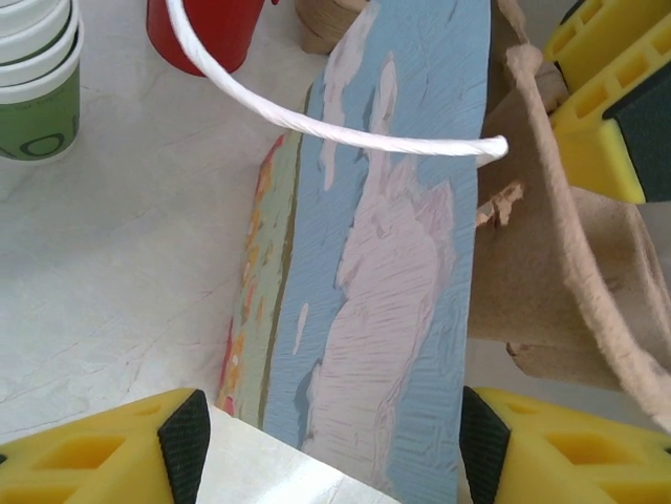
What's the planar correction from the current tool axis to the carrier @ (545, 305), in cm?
In the tool frame, pointing the fingers straight at the carrier @ (545, 305) calls for a shift of 4.9 centimetres to the right and 2.1 centimetres up.
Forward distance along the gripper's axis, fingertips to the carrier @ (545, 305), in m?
To be level with the carrier @ (545, 305), the gripper must still advance 0.011 metres.
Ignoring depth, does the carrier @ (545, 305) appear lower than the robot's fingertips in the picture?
No.
